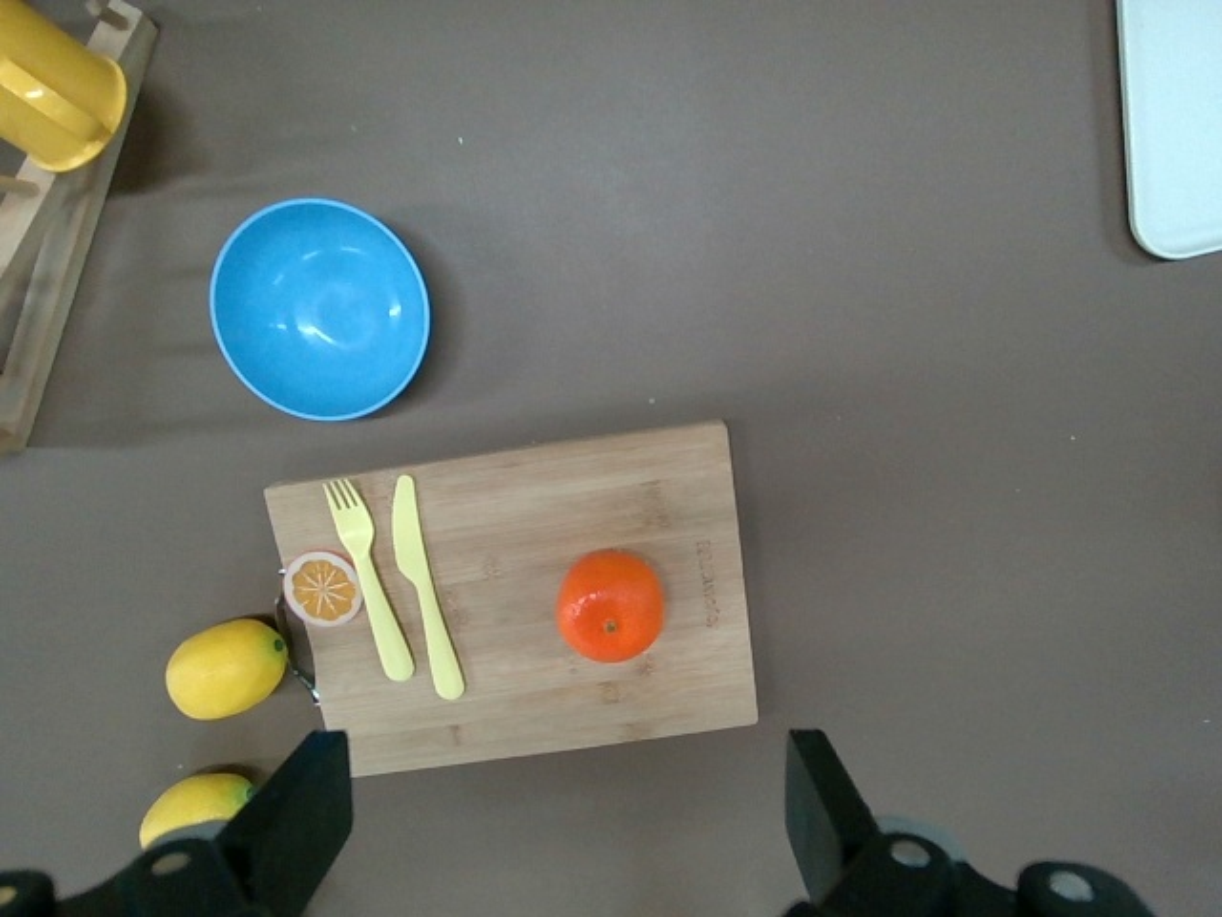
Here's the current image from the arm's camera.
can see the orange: True.
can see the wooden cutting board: True.
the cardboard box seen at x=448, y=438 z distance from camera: Not in frame.
